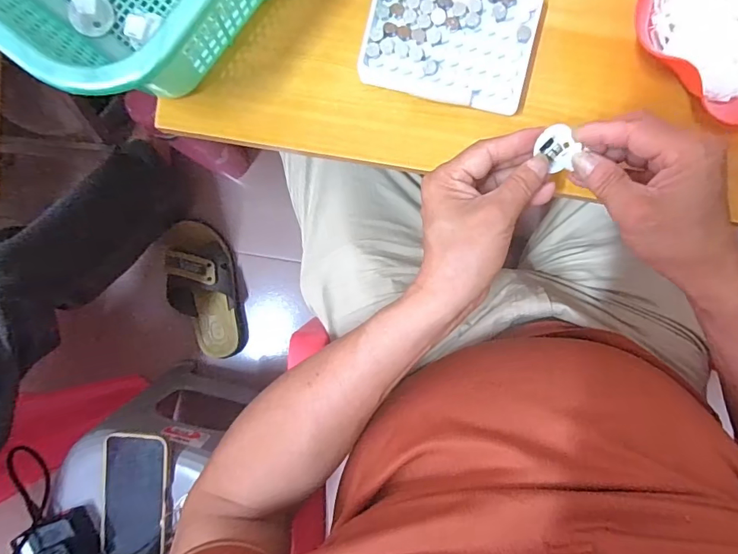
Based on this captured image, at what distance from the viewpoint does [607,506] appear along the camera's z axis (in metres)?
0.227

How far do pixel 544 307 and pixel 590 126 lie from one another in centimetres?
16.1

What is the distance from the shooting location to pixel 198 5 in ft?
0.945

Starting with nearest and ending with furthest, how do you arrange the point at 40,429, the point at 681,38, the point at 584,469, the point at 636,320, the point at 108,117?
the point at 584,469 < the point at 681,38 < the point at 636,320 < the point at 40,429 < the point at 108,117

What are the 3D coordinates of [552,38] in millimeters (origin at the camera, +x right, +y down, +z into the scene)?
(160, -206, 374)

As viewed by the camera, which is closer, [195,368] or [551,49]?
[551,49]

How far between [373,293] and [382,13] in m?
0.231

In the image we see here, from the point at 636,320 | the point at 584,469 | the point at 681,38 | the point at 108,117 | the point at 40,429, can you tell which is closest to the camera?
the point at 584,469

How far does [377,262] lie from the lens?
0.423 m

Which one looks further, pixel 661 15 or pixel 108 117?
pixel 108 117

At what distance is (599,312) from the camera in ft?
1.352

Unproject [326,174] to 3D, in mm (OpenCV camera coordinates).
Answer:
(-39, -100, 449)

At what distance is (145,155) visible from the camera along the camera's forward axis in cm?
88.6

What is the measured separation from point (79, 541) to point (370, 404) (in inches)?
19.75

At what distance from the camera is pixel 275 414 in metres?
0.324

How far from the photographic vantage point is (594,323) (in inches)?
15.29

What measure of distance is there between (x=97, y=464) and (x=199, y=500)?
367 millimetres

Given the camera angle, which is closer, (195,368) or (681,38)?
(681,38)

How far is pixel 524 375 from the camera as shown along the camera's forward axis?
316 millimetres

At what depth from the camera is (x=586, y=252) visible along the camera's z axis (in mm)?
443

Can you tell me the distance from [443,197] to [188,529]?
290mm

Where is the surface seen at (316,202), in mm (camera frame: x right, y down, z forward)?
(-49, -73, 449)

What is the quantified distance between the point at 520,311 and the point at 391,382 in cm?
14.5
